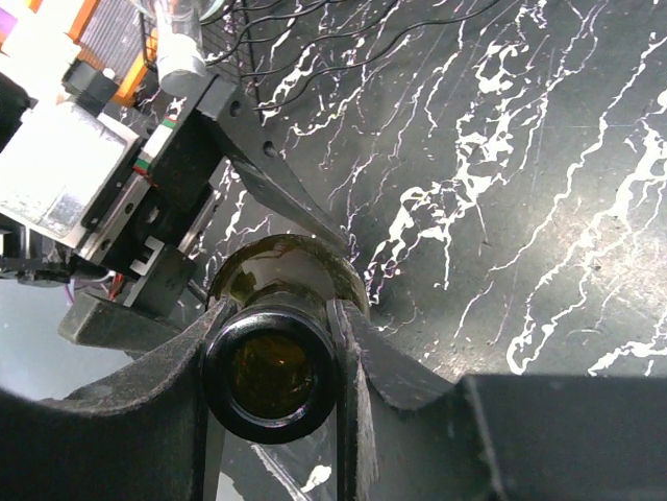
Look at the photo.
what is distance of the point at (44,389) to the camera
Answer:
62.1 cm
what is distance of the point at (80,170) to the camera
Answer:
15.8 cm
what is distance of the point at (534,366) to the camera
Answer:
34.1 cm
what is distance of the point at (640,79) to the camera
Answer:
33.0 cm
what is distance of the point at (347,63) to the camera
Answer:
44.1 cm
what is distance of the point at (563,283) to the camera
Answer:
33.9 cm
